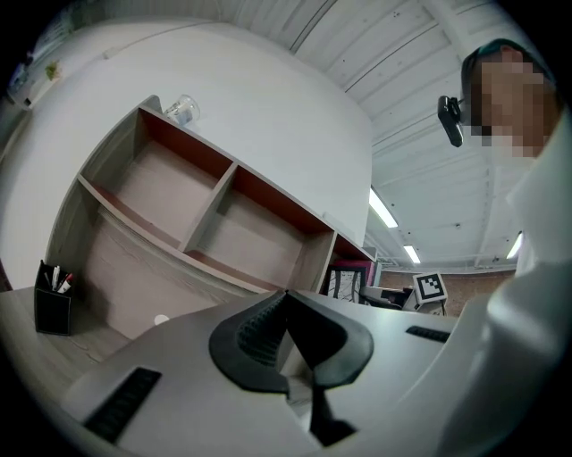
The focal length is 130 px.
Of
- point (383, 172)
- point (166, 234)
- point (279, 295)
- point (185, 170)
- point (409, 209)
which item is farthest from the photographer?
point (409, 209)

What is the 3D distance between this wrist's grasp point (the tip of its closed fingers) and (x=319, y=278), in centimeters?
23.9

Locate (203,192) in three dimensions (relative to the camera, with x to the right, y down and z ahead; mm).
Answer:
(-226, -97, 331)

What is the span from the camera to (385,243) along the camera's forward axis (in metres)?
3.43

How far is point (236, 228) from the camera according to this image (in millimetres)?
368

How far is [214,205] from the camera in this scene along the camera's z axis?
0.28 meters

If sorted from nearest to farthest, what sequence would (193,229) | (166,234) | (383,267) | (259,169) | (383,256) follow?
(193,229), (166,234), (259,169), (383,256), (383,267)

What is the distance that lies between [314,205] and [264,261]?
0.912 feet

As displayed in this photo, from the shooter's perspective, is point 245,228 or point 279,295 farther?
point 245,228

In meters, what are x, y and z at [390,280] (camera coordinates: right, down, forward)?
(4.199, 2.155, 4.438)

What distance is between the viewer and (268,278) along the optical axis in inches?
15.49

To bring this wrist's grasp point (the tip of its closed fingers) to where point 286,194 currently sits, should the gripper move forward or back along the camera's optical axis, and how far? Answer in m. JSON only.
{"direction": "forward", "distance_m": 0.200}

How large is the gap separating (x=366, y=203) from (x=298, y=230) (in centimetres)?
52.3

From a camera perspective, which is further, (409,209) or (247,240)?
(409,209)

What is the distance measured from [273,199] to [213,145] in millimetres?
191

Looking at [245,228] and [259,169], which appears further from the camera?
[259,169]

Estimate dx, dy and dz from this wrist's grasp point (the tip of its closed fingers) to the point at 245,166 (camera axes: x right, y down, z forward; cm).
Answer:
(-9.5, -18.4, 15.8)

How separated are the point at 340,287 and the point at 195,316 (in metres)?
0.36

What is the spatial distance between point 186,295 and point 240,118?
60.0 centimetres

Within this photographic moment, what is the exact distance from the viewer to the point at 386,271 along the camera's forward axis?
4763 millimetres

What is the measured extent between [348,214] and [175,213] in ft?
2.18

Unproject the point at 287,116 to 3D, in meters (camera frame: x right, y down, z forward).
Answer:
(0.007, -0.508, 0.513)

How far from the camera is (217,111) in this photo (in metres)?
0.36

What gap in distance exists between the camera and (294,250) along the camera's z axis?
446 millimetres

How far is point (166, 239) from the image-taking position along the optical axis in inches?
8.33

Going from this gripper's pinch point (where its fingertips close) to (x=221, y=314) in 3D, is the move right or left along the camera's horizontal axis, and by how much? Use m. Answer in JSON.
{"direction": "left", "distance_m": 0.046}

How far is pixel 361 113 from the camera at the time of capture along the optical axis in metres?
1.02
